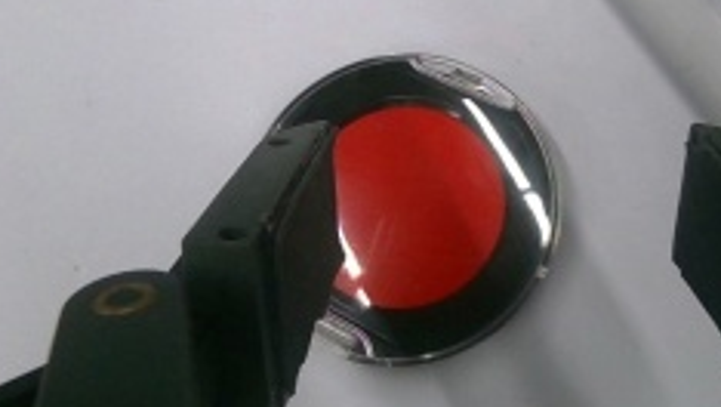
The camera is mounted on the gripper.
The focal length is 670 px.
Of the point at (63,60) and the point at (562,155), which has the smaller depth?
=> The point at (562,155) sits closer.
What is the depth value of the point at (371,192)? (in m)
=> 0.132m from the camera.
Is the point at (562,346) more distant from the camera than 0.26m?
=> nope
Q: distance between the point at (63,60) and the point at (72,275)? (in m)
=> Just about 0.051m.
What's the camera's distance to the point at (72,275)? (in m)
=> It's roughly 0.149m from the lens.
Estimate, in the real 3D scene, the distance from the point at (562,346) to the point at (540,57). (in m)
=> That's roughly 0.060m.
